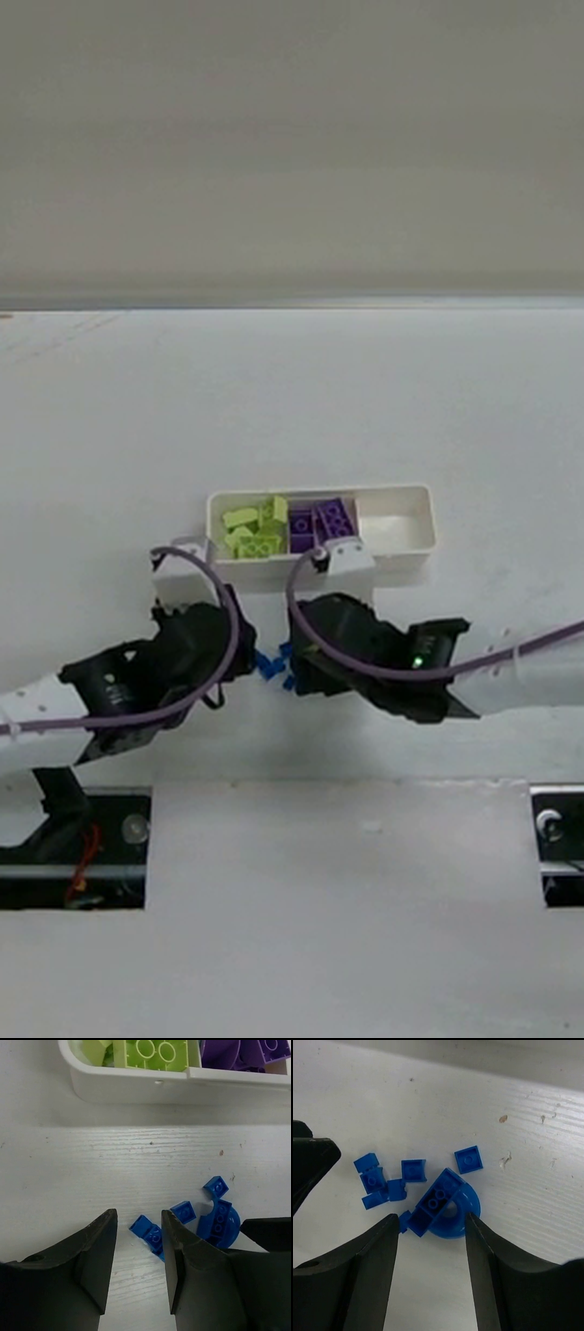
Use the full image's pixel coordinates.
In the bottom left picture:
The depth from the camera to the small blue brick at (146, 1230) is 19 cm.
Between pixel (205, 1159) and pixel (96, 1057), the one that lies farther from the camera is pixel (205, 1159).
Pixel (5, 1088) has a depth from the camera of 17 cm.
